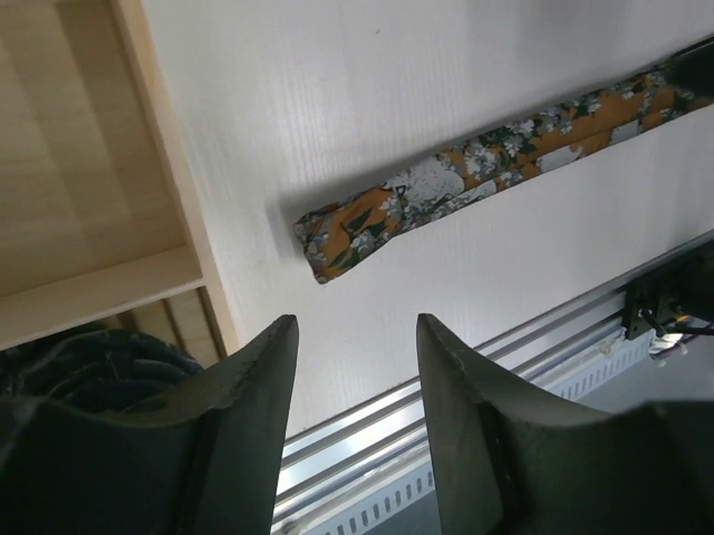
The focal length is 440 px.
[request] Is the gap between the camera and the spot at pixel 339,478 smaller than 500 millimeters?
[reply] Yes
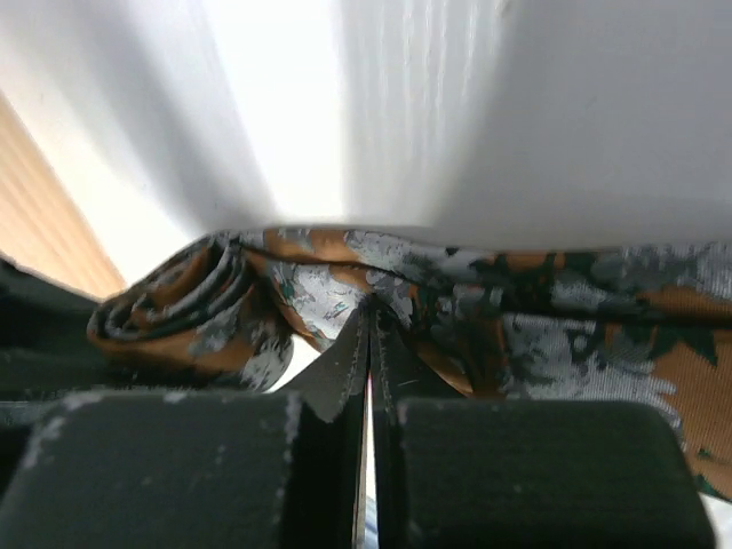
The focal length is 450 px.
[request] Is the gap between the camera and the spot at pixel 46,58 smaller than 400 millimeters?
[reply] Yes
